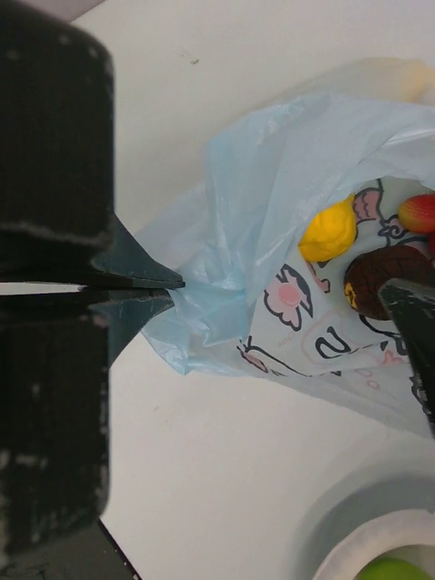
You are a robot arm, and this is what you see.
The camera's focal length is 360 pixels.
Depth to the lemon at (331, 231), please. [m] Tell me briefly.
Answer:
Measured from the camera, the lemon at (331, 231) is 0.291 m away.
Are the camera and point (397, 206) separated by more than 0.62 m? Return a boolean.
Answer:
false
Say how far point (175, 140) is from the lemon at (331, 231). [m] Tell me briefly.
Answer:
The direct distance between point (175, 140) and the lemon at (331, 231) works out to 0.175 m.
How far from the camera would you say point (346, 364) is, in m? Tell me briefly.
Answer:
From where the picture was taken, point (346, 364) is about 0.289 m away.
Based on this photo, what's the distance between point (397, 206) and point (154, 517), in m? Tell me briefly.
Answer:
The distance from point (397, 206) to point (154, 517) is 0.365 m.
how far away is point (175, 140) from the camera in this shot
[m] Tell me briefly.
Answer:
Point (175, 140) has a depth from the camera of 0.344 m.
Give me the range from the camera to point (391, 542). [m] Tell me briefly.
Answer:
Relative to the camera, point (391, 542) sits at a depth of 0.287 m.
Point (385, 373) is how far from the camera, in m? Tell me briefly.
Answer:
In this image, the depth of point (385, 373) is roughly 0.281 m.
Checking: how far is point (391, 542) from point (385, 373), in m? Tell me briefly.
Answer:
The vector from point (391, 542) to point (385, 373) has a length of 0.140 m.
